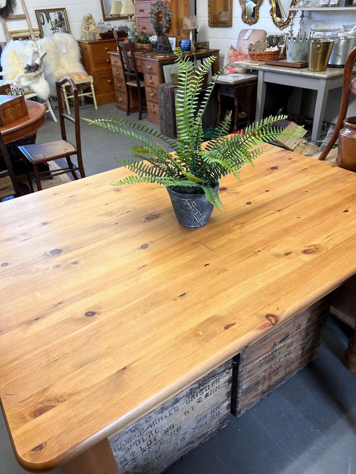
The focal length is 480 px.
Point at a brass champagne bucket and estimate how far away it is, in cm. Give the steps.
Location: (319, 53)
Endpoints: (314, 70), (323, 38)
Apparent size = √((323 − 314)² + (70 − 38)²) = 33 px
True size ≈ 21.8 cm
Depth = focal length × true size ÷ apparent size = 480 × 21.8 ÷ 33 = 317.1 cm
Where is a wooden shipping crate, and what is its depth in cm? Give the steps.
Location: (278, 356)
Endpoints: (231, 402), (330, 301)
Apparent size = √((330 − 231)² + (402 − 301)²) = 141 px
True size ≈ 56.2 cm
Depth = focal length × true size ÷ apparent size = 480 × 56.2 ÷ 141 = 191.3 cm
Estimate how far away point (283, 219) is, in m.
1.829
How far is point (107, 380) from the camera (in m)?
1.440
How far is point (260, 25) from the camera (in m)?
3.923
